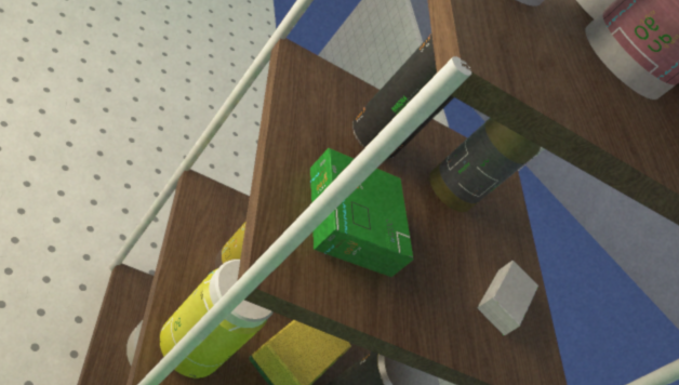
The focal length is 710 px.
how far is the bottle seen at column 480, row 164 from the jar seen at column 224, row 334 in real life
Reply in plain English.
That's roughly 27.4 centimeters.
Is the bottle seen at column 480, row 164 or is the spot at column 323, row 322 the farther one from the camera? Reply in plain English.
I think the bottle seen at column 480, row 164.
I'm trying to figure out if the spot at column 244, row 125 or the sponge seen at column 296, row 358 is closer to the camera. Which? Reply in plain English.
The sponge seen at column 296, row 358 is the nearer one.
Where along the depth axis is the box seen at column 363, row 218, counting from the camera? Reply in plain English.
55.4 centimeters.
depth of the spot at column 124, row 138
Reply in plain English.
About 112.7 centimeters.
